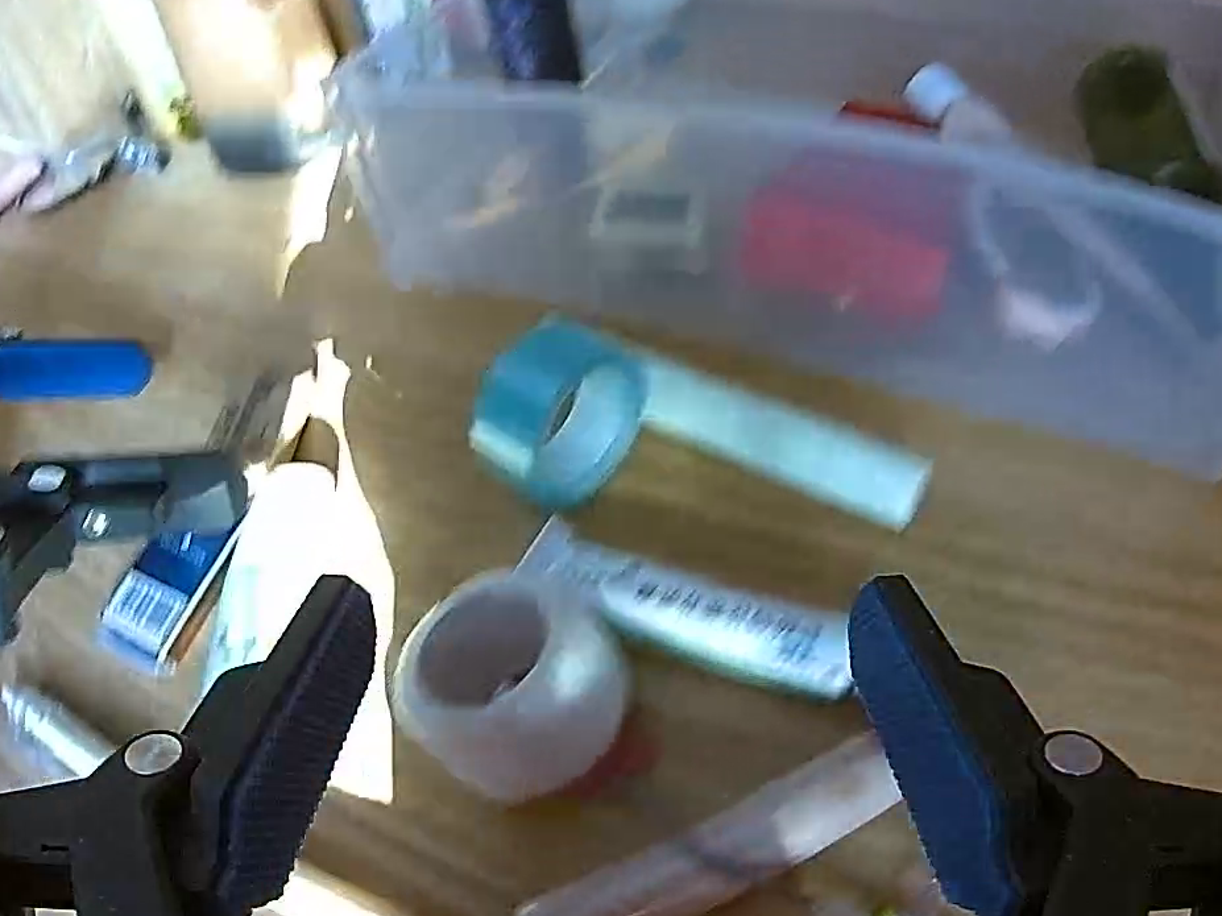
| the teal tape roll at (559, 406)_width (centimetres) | 3.8 |
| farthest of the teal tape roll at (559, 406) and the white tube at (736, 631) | teal tape roll |
